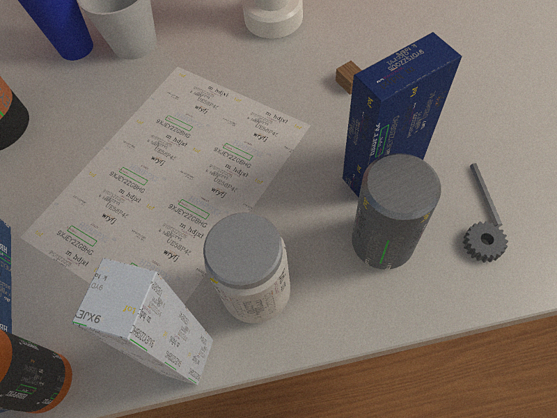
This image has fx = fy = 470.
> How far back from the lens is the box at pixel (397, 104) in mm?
Approx. 400 mm.
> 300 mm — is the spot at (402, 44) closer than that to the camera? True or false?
False.
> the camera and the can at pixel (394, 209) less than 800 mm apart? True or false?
True.
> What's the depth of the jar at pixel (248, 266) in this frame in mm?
Approx. 375 mm.
